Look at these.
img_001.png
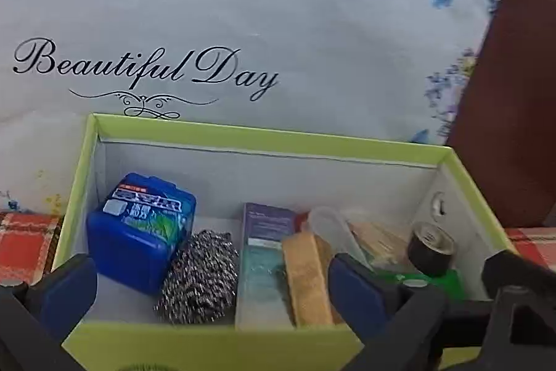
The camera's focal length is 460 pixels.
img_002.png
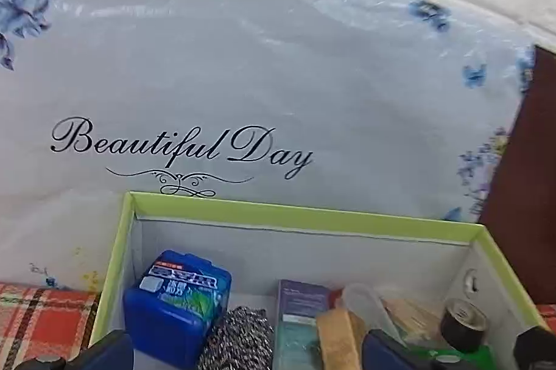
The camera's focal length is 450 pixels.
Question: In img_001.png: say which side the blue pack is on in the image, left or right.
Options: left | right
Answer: left

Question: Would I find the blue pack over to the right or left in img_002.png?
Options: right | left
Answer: left

